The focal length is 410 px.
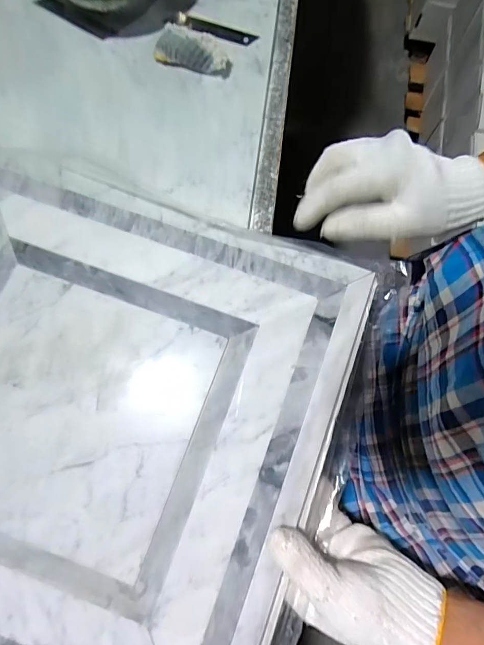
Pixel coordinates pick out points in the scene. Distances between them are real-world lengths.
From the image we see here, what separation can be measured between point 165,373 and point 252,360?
7.3cm

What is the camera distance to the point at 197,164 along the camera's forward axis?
401mm

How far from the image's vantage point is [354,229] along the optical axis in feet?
1.032

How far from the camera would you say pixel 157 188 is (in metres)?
0.394

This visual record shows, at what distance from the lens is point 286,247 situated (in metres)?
0.363

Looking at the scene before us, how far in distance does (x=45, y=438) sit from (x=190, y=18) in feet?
1.524

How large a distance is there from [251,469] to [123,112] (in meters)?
0.359

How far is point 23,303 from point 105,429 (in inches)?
5.22

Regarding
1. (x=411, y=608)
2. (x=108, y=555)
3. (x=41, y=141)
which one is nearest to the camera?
(x=411, y=608)

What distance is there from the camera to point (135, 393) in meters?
0.340

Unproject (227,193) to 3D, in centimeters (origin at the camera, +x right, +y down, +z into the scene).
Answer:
(-1.4, -12.6, 39.5)

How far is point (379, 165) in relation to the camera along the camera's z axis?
302 millimetres

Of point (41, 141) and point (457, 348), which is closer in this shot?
point (457, 348)

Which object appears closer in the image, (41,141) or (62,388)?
(62,388)

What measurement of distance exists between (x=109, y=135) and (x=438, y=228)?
1.049 ft

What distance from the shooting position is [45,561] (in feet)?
1.033

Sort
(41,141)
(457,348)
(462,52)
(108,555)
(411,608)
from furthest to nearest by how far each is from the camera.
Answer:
1. (462,52)
2. (41,141)
3. (108,555)
4. (411,608)
5. (457,348)

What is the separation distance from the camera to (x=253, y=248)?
14.41 inches

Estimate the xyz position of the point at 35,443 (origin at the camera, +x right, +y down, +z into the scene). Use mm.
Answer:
(-166, 98, 334)

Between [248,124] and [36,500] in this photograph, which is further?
[248,124]

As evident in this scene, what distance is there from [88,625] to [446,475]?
0.276m

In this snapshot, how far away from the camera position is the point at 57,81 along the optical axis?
1.405 ft

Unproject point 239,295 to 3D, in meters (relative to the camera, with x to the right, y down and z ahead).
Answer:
(-0.001, -0.024, 0.357)
